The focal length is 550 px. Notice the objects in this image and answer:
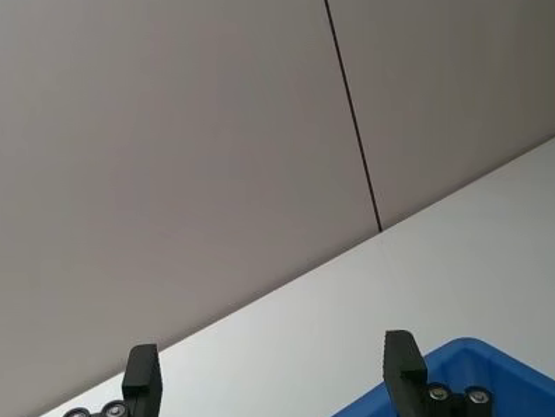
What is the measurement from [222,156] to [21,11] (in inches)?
8.80

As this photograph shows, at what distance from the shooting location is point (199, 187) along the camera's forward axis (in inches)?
21.45

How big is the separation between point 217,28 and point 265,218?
0.659ft

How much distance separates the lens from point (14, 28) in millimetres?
433

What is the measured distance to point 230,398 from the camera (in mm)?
468

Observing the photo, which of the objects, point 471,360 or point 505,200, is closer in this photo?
point 471,360

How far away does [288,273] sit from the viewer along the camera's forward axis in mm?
621

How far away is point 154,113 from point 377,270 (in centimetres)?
27.9

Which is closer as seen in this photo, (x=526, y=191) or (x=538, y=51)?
(x=526, y=191)

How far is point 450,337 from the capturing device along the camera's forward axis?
18.57 inches

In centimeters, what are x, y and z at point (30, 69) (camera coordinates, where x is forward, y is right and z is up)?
(44.6, -20.9, 11.7)

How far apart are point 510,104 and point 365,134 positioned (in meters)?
0.229

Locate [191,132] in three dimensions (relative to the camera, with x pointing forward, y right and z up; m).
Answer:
(0.528, -0.084, 0.073)

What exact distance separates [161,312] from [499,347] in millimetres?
308

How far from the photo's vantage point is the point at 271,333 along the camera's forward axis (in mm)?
536

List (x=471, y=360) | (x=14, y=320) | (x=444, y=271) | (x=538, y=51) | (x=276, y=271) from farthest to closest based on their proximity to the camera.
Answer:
(x=538, y=51) > (x=276, y=271) > (x=444, y=271) > (x=14, y=320) > (x=471, y=360)

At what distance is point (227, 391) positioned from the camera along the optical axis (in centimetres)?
47.6

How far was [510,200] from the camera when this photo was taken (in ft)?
2.134

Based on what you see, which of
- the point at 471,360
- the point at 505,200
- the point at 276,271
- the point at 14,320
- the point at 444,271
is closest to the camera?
the point at 471,360

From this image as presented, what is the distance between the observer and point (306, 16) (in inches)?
22.05

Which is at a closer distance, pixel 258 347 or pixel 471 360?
pixel 471 360

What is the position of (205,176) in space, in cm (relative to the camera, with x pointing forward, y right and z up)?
(54.6, -7.2, 3.2)

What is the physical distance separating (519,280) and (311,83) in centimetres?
27.4
